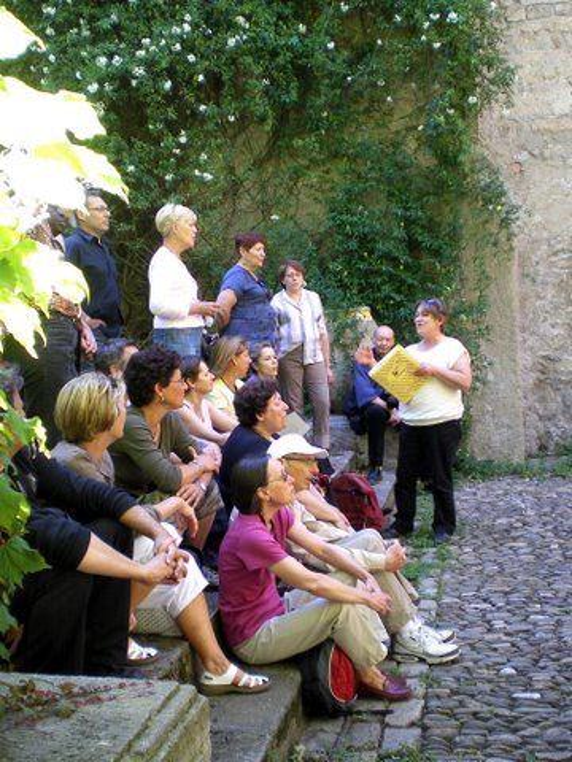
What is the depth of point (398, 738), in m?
4.80
